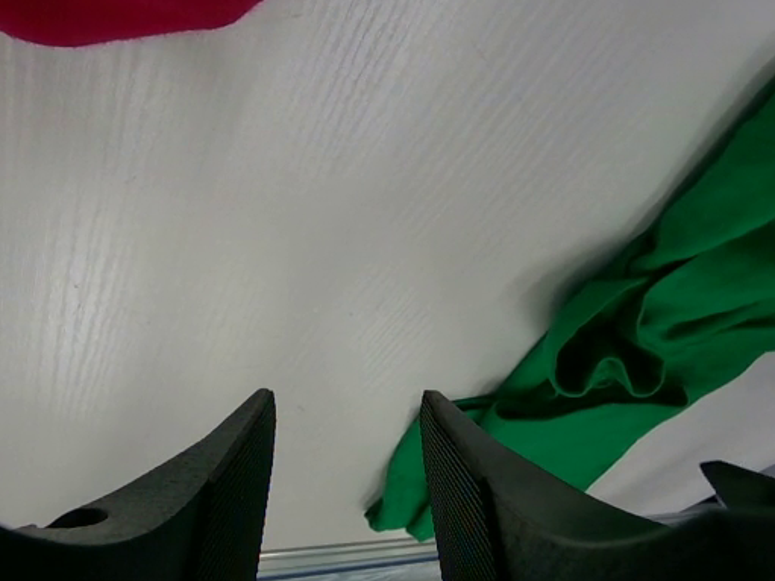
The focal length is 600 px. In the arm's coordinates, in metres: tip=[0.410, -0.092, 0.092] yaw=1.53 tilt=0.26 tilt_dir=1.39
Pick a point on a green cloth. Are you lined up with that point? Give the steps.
Green cloth: pixel (733, 278)
Going straight down, the gripper lands at: (285, 198)
Offset right in the image ≈ 0.178 m
Offset up in the image ≈ -0.052 m
Image right, in the arm's axes = (cos(yaw), sin(yaw)) = (cos(1.53), sin(1.53)) = (0.041, 0.999)
Image up, in the arm's axes = (-sin(yaw), cos(yaw)) = (-0.999, 0.041)
Move = offset right × image right + offset up × image up = 0.178 × (0.041, 0.999) + (-0.052) × (-0.999, 0.041) = (0.059, 0.176) m
Target = tip + move = (0.410, -0.092) + (0.059, 0.176) = (0.469, 0.084) m
Distance to move = √(0.059² + 0.176²) = 0.186 m
Lined up (within 0.02 m)? 0.186 ≥ 0.02, so no
